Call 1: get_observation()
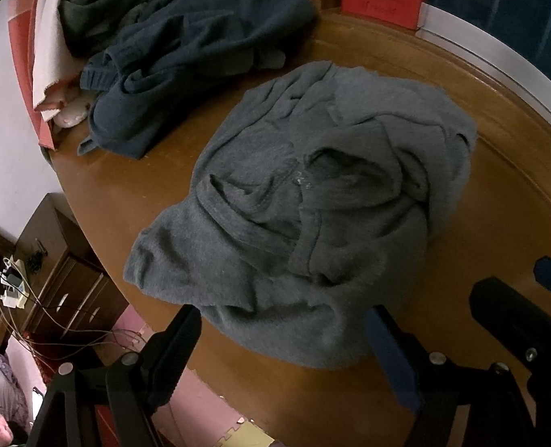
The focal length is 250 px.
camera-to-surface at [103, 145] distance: 0.241 m
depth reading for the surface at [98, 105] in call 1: 0.208 m
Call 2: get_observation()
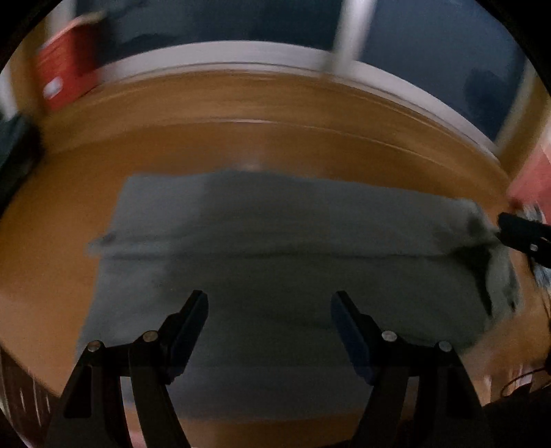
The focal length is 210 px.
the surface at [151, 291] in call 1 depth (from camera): 0.171 m
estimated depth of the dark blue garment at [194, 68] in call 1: 0.241 m
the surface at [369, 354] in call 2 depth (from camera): 0.068 m
